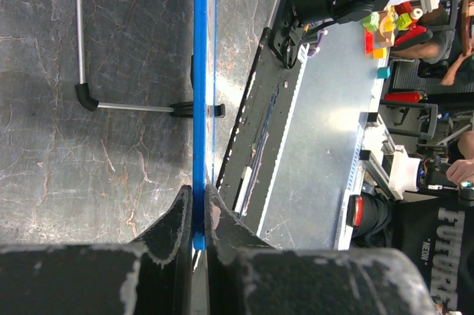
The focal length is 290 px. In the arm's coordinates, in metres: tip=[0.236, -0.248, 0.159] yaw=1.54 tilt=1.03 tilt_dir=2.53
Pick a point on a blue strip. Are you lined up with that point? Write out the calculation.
Blue strip: at (200, 143)
Going straight down, the gripper lands at: (87, 167)
Error right in the picture ~ -0.010 m, ignoring height (the point only appears right of the landing spot because of the viewpoint)
Error up in the picture ~ 0.026 m
Picture right, in the arm's axes = (cos(yaw), sin(yaw)) = (cos(1.54), sin(1.54)) = (0.031, 1.000)
Picture up, in the arm's axes = (-sin(yaw), cos(yaw)) = (-1.000, 0.031)
Move = error right * picture right + error up * picture up = -0.010 * (0.031, 1.000) + 0.026 * (-1.000, 0.031) = (-0.026, -0.009) m
Target = tip + move = (0.236, -0.248) + (-0.026, -0.009) = (0.210, -0.257) m
Length of the move = sqrt((-0.026)**2 + (-0.009)**2) = 0.028 m
Lined up (within 0.02 m)? 0.028 >= 0.02, so no
